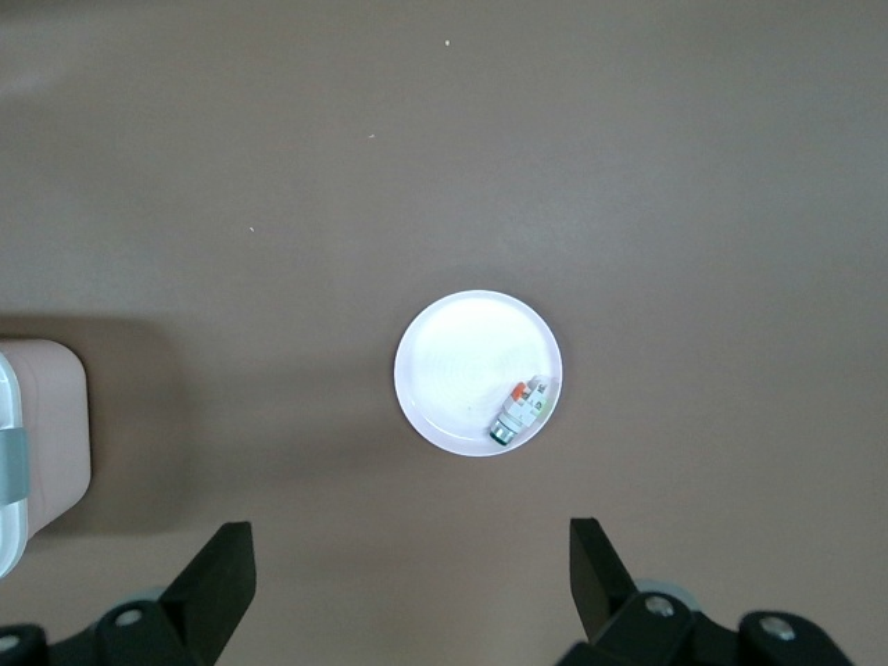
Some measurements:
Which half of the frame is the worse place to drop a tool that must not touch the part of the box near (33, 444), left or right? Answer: left
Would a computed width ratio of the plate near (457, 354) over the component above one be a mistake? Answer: no
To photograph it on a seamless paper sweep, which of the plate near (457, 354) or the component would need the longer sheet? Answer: the plate
